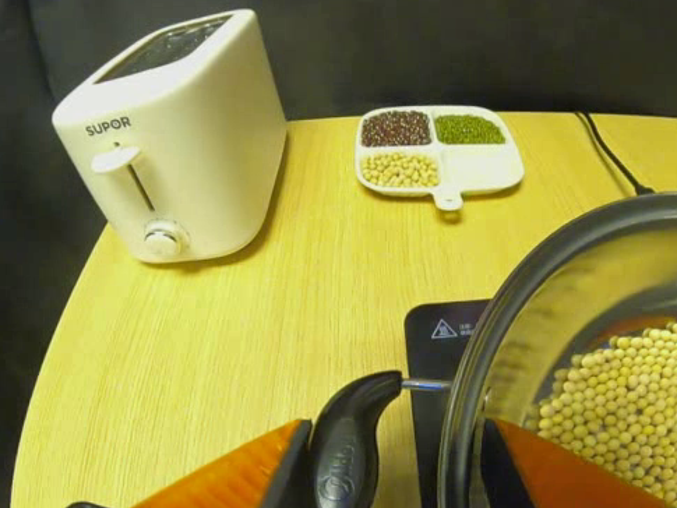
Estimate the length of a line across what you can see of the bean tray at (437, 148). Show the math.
Actual size ≈ 15.3 cm
Edge pixels: (355, 159), (521, 159)
Size in pixels = 521 - 355 = 166 px
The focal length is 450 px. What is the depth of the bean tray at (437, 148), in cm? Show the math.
Distance from the camera = focal length × actual size / size in pixels = 450 × 15.3 / 166 = 41.5 cm
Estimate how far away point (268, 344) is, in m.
0.28
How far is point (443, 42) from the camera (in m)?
0.41
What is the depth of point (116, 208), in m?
0.26
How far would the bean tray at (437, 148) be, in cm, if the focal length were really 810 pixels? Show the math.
Distance from the camera = focal length × actual size / size in pixels = 810 × 15.3 / 166 = 74.7 cm
